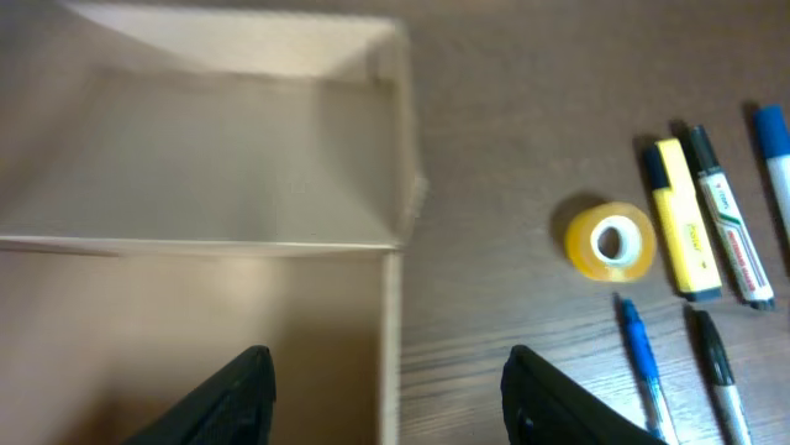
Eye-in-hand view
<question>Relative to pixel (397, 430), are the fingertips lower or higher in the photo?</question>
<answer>higher</answer>
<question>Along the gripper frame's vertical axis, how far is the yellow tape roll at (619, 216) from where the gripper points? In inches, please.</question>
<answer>down: 1.8 inches</answer>
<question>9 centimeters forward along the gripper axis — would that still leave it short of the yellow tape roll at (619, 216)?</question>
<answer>yes</answer>
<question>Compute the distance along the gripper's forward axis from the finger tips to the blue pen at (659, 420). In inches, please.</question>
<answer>4.7 inches</answer>
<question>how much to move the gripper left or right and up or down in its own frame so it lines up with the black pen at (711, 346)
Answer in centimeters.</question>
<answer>right: 22.2 centimeters, down: 12.8 centimeters</answer>
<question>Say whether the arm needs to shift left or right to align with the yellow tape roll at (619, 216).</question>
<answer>right</answer>
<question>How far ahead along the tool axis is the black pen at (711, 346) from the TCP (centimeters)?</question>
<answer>14.2 centimeters</answer>
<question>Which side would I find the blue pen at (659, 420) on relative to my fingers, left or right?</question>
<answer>right</answer>
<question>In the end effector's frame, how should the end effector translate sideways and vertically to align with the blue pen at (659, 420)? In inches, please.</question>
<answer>right: 7.3 inches, down: 6.9 inches</answer>
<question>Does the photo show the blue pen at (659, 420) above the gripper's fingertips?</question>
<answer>no</answer>
